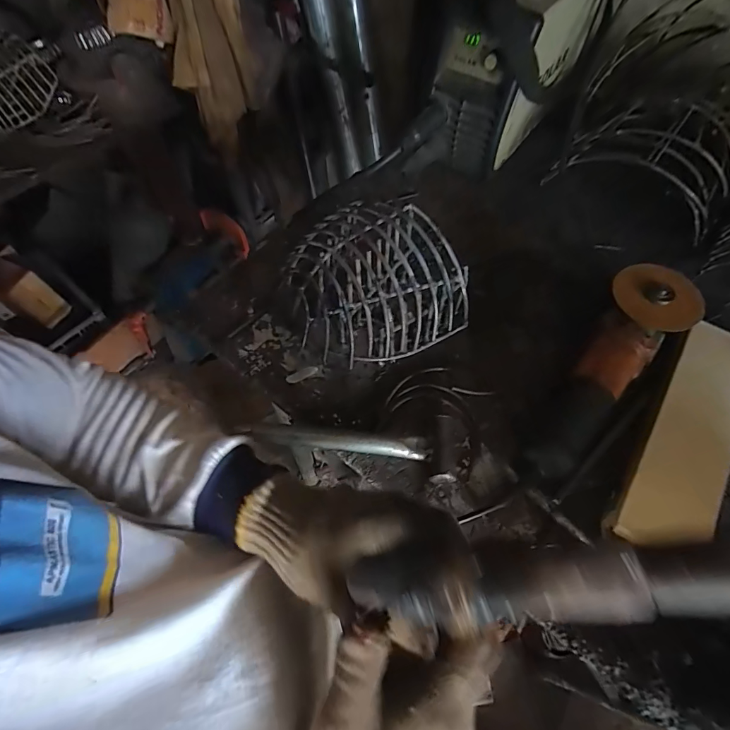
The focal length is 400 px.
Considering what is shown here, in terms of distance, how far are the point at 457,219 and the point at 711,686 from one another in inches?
25.34

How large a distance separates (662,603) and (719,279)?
0.612 meters

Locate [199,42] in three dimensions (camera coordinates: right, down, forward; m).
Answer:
(-0.336, -0.655, 0.811)

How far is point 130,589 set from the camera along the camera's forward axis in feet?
0.692

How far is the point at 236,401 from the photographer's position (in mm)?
487

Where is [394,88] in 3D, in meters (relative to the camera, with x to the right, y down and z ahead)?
(0.079, -0.742, 1.074)

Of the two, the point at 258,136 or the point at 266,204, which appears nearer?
the point at 258,136

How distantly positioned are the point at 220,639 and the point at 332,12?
1252 mm

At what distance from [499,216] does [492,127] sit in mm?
144

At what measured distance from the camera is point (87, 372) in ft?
1.010

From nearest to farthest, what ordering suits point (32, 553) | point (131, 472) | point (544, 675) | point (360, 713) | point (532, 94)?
1. point (32, 553)
2. point (360, 713)
3. point (131, 472)
4. point (532, 94)
5. point (544, 675)

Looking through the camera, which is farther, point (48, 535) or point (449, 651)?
point (449, 651)

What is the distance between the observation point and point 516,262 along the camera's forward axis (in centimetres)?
58.3

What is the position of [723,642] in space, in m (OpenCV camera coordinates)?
(0.312, 0.241, 0.347)

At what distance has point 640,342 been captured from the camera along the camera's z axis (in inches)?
17.79

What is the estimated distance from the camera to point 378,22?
105.2cm

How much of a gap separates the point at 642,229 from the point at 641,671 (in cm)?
67.2

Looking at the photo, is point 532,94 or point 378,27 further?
point 378,27

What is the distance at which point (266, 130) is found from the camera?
99.2 centimetres

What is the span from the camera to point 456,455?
0.457 m

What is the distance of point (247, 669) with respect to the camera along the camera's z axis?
0.241 metres

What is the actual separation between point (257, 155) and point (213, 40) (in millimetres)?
283

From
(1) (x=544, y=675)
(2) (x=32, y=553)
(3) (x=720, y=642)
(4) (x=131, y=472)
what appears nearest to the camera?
(2) (x=32, y=553)
